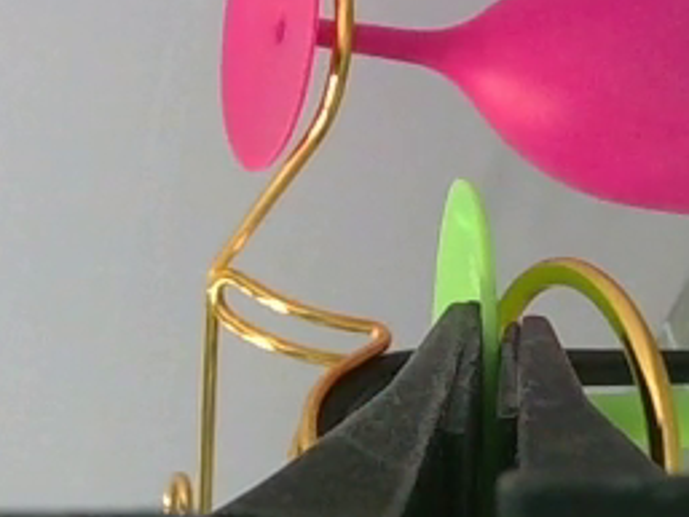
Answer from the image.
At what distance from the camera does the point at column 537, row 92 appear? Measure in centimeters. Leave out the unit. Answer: 29.5
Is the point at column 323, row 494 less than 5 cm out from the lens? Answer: no
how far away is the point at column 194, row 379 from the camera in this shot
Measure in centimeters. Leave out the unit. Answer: 51.2
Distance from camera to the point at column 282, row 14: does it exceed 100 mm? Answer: yes
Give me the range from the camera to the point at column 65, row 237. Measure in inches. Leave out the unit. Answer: 17.6
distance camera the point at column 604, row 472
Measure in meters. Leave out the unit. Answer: 0.085
